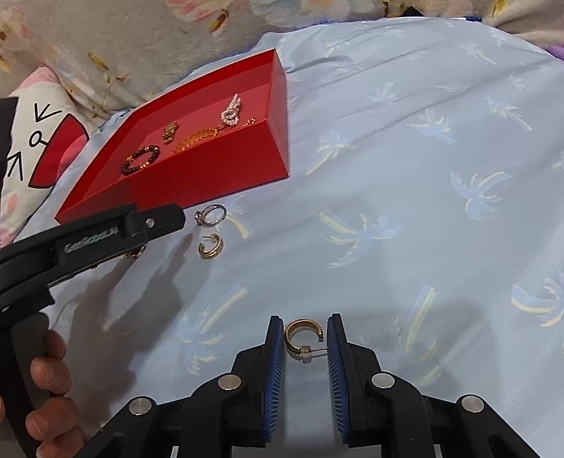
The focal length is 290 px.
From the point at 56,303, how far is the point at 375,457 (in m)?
0.300

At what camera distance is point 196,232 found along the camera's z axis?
0.691 ft

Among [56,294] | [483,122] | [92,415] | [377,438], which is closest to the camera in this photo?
[377,438]

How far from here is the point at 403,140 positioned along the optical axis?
0.201 m

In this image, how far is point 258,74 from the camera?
0.368 metres

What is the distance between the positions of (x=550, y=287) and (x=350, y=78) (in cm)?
29.0

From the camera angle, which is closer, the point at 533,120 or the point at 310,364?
the point at 310,364

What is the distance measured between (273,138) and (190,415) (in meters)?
0.171

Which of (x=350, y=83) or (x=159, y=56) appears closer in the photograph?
(x=350, y=83)

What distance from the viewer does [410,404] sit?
0.060 metres

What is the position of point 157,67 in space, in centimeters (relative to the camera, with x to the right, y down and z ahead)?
(-27.2, -34.9, 52.5)

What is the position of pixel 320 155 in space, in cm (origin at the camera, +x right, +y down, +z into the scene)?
(3.0, -5.8, 22.3)

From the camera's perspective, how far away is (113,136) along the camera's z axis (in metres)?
0.349

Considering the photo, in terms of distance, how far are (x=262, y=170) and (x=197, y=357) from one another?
134 mm

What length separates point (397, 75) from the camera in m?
0.280

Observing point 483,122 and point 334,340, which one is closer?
point 334,340

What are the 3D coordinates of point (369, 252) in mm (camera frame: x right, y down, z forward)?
(46, 12, 149)

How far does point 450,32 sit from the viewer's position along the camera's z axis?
29.6 cm

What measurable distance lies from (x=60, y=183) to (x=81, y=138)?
0.369 ft

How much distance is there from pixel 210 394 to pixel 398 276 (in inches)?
4.06

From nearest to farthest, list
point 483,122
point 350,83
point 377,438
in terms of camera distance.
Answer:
point 377,438, point 483,122, point 350,83

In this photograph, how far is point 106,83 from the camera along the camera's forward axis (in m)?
0.541

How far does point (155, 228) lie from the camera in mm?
158
